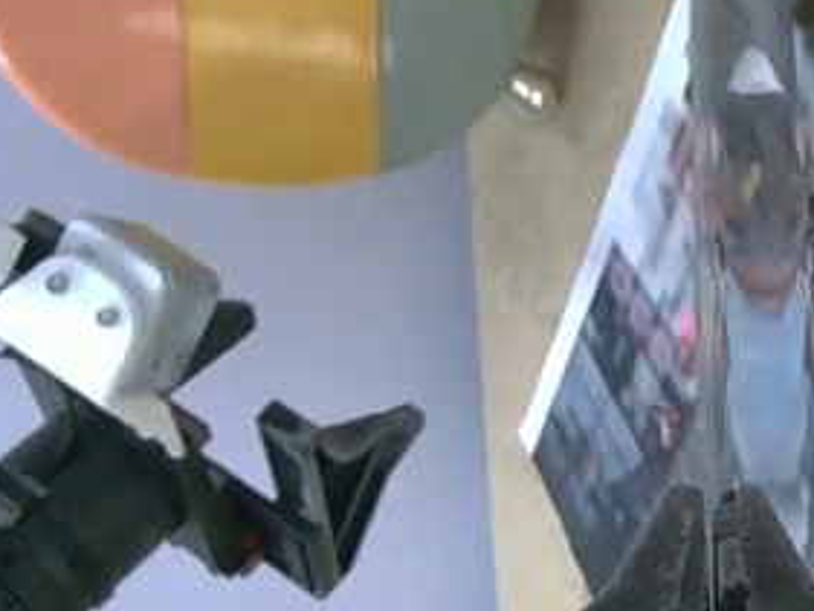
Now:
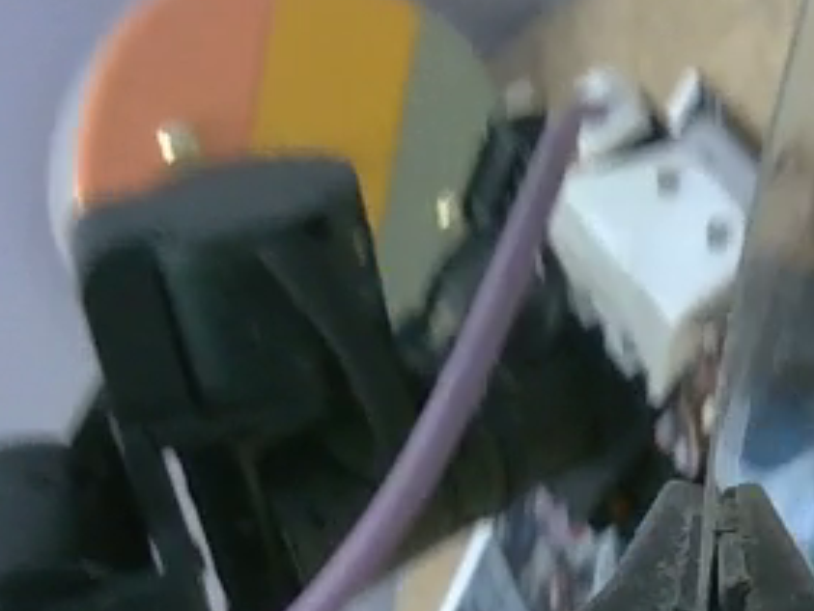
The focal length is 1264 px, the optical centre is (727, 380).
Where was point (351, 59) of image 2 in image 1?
out of view
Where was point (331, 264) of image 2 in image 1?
moved
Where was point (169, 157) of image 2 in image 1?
out of view
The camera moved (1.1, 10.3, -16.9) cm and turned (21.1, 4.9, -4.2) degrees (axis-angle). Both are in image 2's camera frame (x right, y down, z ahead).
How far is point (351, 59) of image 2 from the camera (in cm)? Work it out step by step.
Same point in image 1: out of view, so can't triangulate
Depth ≈ 69.5 cm
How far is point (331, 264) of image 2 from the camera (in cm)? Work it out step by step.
Same point in image 1: it moved, so can't triangulate
Depth ≈ 30.1 cm
